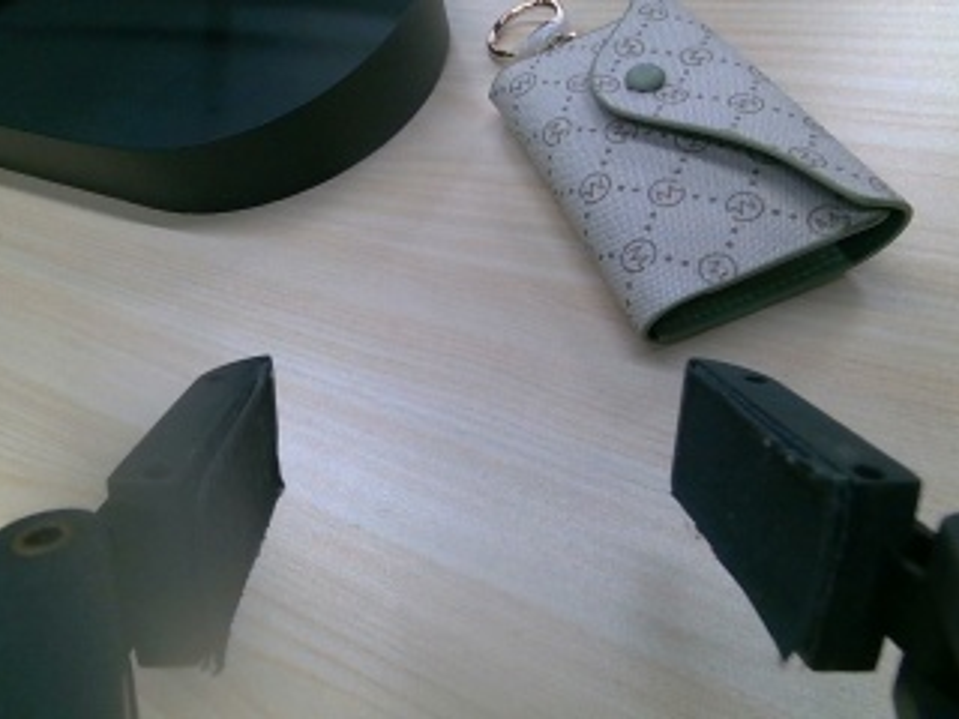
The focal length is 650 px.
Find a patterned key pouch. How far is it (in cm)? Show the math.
Pixel: (699, 166)
Edges: (574, 222), (780, 94)
Apparent span = √((780 − 574)² + (222 − 94)²) = 243 px
Actual span ≈ 5.9 cm
Depth = focal length × actual span / apparent span = 650 × 5.9 / 243 = 15.8 cm
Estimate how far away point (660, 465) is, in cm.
14.4
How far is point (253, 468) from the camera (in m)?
0.088
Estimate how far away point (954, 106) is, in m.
0.177
